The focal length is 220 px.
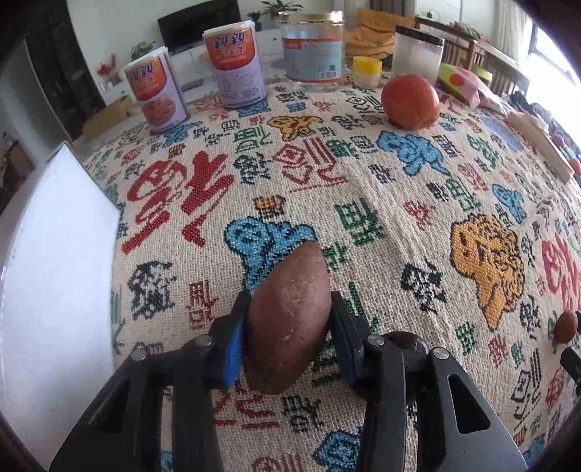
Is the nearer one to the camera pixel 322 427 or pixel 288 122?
pixel 322 427

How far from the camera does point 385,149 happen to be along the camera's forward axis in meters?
0.189

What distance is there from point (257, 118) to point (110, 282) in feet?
0.758

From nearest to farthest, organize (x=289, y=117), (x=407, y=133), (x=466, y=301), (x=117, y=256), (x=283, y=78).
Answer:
1. (x=466, y=301)
2. (x=117, y=256)
3. (x=407, y=133)
4. (x=289, y=117)
5. (x=283, y=78)

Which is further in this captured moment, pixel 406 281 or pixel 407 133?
pixel 407 133

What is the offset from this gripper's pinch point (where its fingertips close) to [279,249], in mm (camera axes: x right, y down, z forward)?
(-5, -29, 15)

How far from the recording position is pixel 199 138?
22.9cm

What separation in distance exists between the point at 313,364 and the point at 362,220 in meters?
0.099

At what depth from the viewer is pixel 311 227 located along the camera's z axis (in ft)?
0.498

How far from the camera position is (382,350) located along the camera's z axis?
0.070 m

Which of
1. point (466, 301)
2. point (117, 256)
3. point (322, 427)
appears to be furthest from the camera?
point (117, 256)

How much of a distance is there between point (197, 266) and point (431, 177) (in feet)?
0.683

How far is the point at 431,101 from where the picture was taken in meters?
0.163

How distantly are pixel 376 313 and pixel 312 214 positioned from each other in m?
0.080

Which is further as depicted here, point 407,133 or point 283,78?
point 283,78

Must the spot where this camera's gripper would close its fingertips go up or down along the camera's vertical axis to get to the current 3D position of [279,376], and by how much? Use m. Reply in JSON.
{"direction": "down", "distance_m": 0.027}

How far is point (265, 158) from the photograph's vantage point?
19.5 cm

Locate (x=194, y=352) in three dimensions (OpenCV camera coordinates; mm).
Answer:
(-34, 41, 69)

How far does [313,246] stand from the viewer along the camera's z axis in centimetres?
12.1

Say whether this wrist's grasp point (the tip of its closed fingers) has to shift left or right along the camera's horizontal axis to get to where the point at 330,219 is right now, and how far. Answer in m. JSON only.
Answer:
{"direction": "right", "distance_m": 0.030}

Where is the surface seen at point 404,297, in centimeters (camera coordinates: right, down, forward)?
(7.2, 3.5, 12.1)

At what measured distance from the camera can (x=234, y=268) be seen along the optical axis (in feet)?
0.466

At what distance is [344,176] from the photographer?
0.571 ft

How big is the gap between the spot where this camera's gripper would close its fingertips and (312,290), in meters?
0.036

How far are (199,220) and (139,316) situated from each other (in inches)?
3.46

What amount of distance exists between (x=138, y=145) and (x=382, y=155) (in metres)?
0.318

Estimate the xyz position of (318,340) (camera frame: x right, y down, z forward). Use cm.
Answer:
(1.4, 4.6, 9.5)
